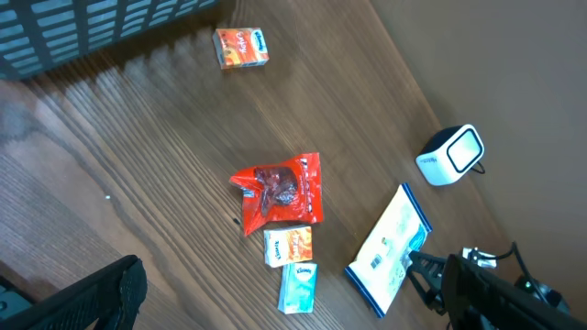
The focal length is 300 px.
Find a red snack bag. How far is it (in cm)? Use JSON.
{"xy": [282, 186], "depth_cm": 42.6}
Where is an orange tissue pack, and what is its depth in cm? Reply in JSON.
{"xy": [239, 42], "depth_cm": 43.6}
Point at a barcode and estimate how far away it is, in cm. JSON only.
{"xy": [376, 261], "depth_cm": 56.1}
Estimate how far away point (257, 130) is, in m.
0.467
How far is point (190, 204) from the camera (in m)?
0.405
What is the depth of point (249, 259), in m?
0.440
